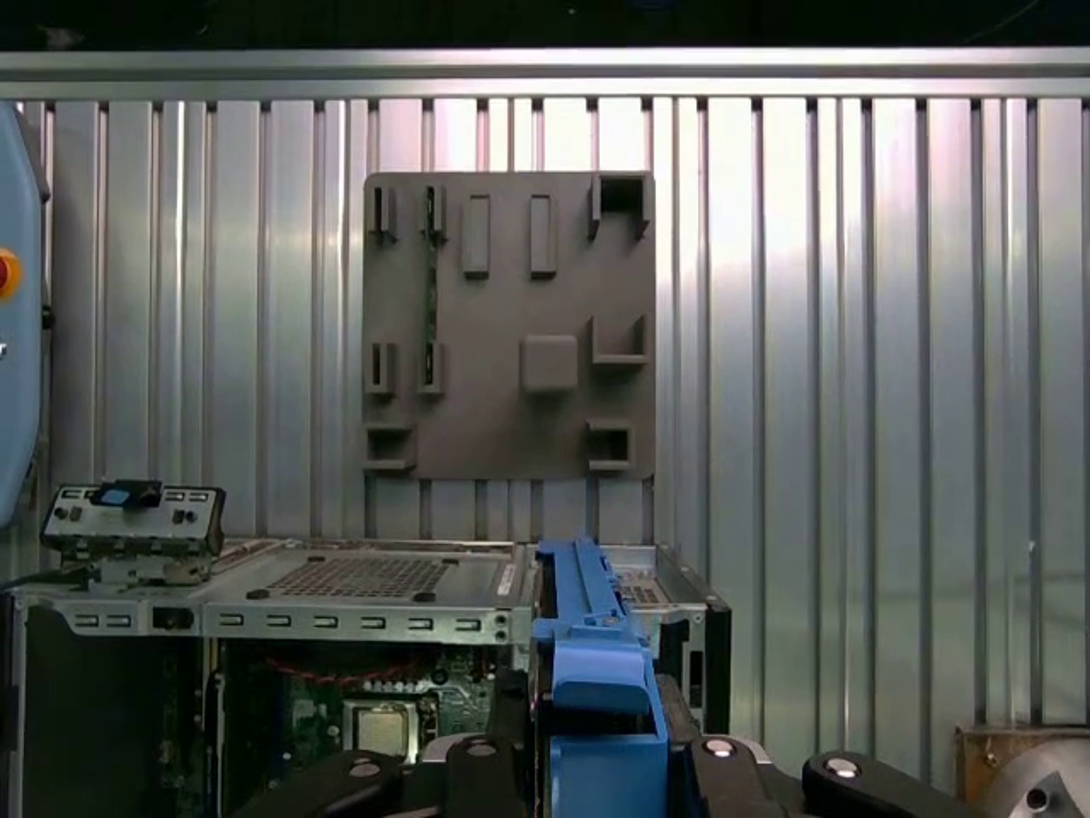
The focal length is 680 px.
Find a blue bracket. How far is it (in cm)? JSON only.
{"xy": [603, 776], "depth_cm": 11.3}
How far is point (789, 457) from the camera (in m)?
0.481
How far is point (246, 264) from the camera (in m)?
0.484
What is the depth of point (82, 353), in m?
0.485
